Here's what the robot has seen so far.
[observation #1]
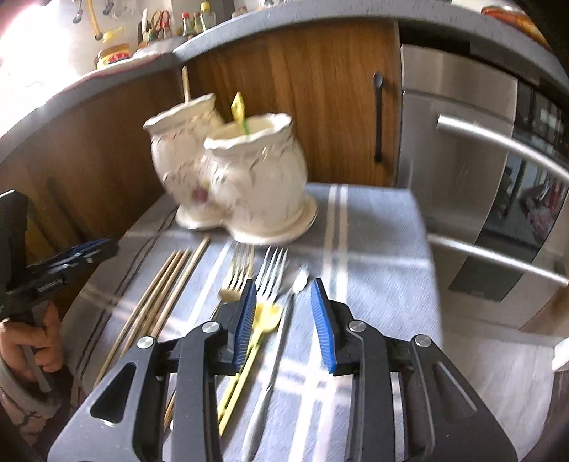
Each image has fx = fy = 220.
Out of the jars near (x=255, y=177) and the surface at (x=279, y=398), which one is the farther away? jars near (x=255, y=177)
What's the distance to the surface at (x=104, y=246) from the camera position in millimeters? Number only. 166
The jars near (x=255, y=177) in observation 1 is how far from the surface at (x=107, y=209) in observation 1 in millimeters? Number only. 384
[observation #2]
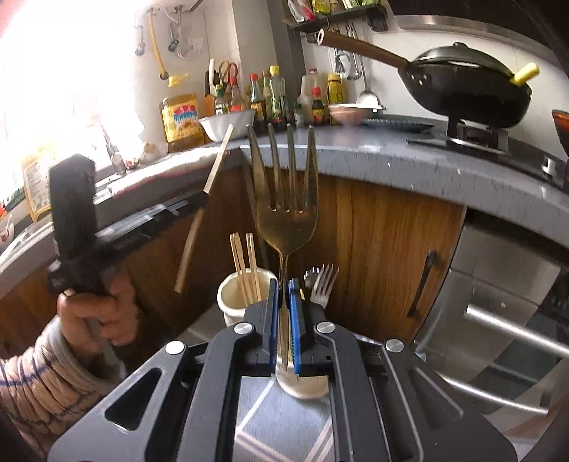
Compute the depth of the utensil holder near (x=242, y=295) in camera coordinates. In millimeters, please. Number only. 304
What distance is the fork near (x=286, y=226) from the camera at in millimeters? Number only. 134
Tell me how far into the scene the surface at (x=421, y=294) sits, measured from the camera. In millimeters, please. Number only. 315
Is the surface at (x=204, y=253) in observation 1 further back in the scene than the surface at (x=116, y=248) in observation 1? yes
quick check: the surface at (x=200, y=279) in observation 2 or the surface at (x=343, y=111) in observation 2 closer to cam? surface at (x=200, y=279) in observation 2
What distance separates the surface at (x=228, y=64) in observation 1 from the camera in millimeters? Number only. 333
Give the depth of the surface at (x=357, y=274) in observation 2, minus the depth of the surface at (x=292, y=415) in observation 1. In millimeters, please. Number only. 309
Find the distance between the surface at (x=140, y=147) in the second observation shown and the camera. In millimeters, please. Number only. 648
